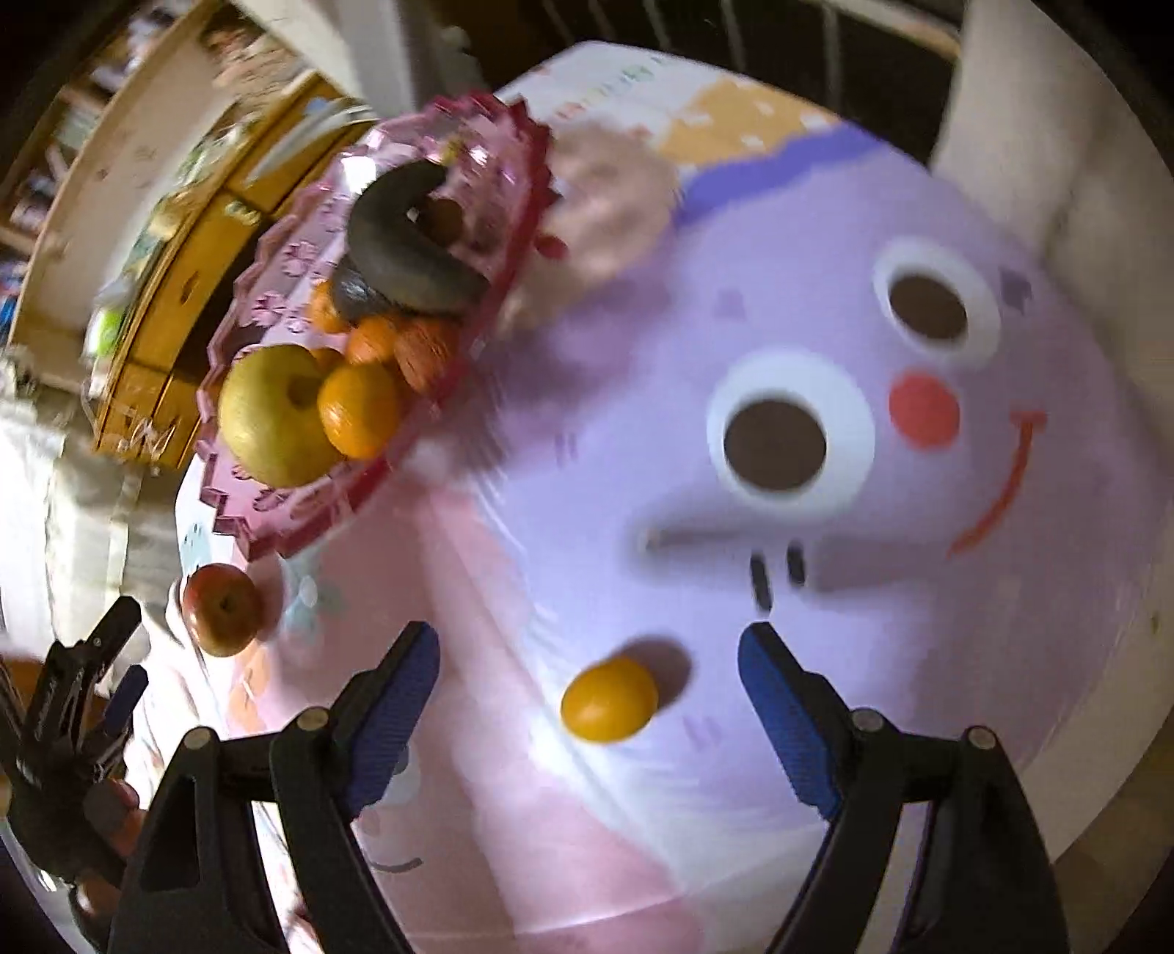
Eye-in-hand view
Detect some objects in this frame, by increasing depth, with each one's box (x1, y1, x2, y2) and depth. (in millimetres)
1. small orange fruit: [561, 655, 660, 743]; 144 mm
2. dark avocado: [347, 160, 488, 315]; 154 mm
3. yellow pear: [218, 344, 342, 489]; 156 mm
4. small orange fruit: [318, 363, 402, 459]; 159 mm
5. small orange fruit: [395, 318, 460, 395]; 161 mm
6. small orange fruit: [346, 316, 398, 364]; 176 mm
7. pink plastic fruit basket: [197, 95, 554, 560]; 176 mm
8. dark avocado: [329, 254, 395, 325]; 190 mm
9. small orange fruit: [310, 346, 345, 374]; 217 mm
10. red apple: [181, 564, 263, 658]; 222 mm
11. small orange fruit: [307, 281, 349, 335]; 224 mm

